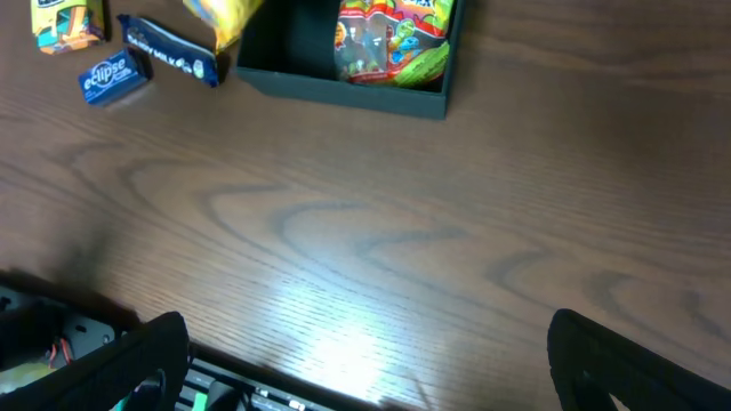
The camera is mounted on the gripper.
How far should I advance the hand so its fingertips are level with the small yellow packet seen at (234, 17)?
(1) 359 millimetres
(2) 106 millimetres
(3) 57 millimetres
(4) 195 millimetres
(1) 359 millimetres
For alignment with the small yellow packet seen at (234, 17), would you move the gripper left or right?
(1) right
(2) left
(2) left
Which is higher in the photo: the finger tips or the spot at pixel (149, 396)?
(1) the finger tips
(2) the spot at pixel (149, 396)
(1) the finger tips
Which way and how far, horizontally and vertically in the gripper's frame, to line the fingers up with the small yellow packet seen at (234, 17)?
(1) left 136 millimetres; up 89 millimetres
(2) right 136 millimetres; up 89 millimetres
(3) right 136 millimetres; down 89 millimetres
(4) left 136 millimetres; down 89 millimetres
(1) left 136 millimetres; up 89 millimetres
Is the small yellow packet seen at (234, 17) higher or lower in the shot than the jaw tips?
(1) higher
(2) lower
(1) higher
